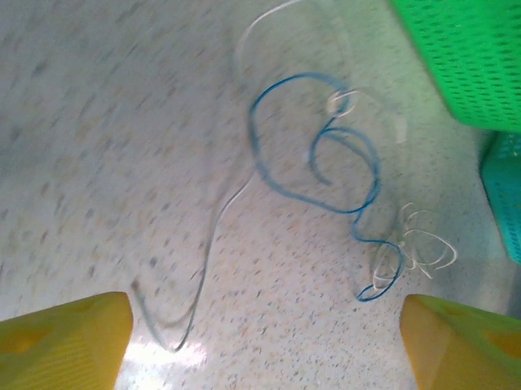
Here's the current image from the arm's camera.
Query: Current distance from fingertips to the teal basket at (501, 164) in cm? Tell me briefly.
Result: I estimate 36.8cm.
Query: Calculate the tool-frame translation, excluding approach, that aligns the gripper with the green basket at (467, 40). (Unit: cm) Tell me briefly.
Result: Correction is 14.0cm to the right and 7.0cm up.
Query: Forward distance along the gripper's axis, fingertips to the green basket at (467, 40) in cm? Tell me briefly.
Result: Estimated 17.9cm.
